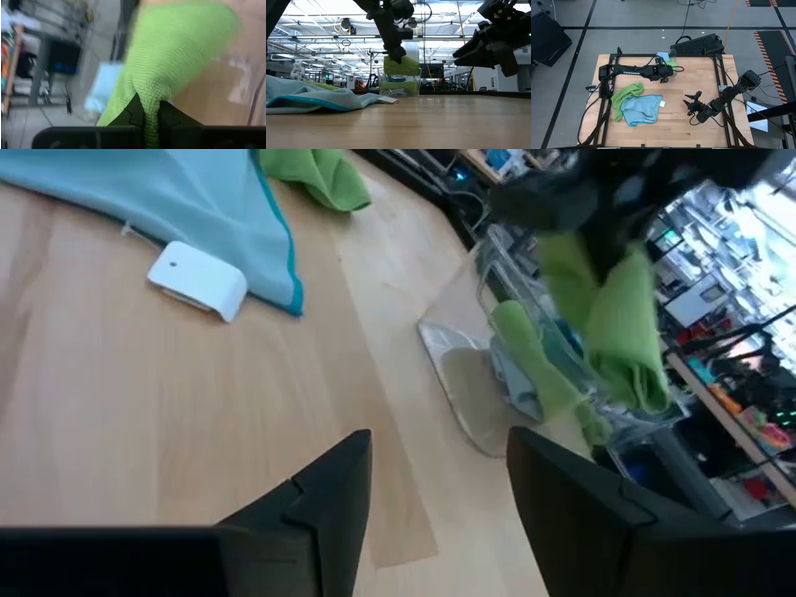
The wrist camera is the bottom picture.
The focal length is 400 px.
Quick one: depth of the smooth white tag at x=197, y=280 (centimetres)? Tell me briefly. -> I'd estimate 22.1 cm.
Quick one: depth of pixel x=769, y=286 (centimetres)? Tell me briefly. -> I'd estimate 324.4 cm.
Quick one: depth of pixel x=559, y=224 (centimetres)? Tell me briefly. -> I'd estimate 21.3 cm.
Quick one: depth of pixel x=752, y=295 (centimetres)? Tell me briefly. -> I'd estimate 327.2 cm.
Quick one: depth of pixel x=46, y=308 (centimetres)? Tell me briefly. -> I'd estimate 16.5 cm.
